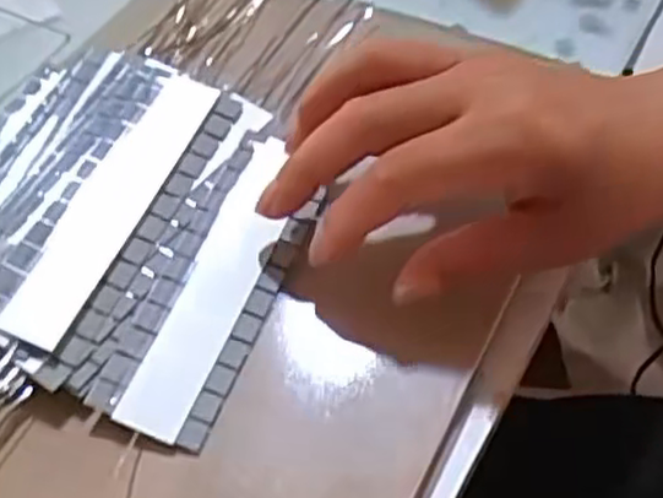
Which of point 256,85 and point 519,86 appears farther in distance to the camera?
point 256,85

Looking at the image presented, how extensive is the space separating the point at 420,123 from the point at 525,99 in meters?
0.033

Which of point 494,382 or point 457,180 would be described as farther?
point 494,382

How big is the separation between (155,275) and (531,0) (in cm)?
22.4

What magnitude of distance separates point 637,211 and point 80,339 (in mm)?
188

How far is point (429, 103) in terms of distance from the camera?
0.279 m

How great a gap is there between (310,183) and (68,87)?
11.8 cm

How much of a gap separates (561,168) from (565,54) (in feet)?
0.463

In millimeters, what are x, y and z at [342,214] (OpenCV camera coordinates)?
(4, -11, 278)

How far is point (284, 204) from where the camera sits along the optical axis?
29.9cm

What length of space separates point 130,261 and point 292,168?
67mm

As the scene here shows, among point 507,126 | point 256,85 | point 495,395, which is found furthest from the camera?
point 256,85

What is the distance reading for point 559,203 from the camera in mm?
272

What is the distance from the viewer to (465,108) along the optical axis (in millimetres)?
272

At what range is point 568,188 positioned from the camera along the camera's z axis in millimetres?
269

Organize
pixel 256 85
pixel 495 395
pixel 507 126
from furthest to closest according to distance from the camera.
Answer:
pixel 256 85 > pixel 495 395 > pixel 507 126

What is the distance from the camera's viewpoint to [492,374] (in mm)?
301

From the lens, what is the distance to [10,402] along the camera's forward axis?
0.917ft

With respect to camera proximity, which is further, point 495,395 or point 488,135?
point 495,395

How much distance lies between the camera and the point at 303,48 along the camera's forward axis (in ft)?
1.192

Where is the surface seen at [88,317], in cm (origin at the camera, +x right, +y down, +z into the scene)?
(-8.2, 2.3, 29.2)

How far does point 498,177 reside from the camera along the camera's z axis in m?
0.264

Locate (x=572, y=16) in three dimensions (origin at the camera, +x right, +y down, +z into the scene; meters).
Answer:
(0.111, -0.107, 0.400)
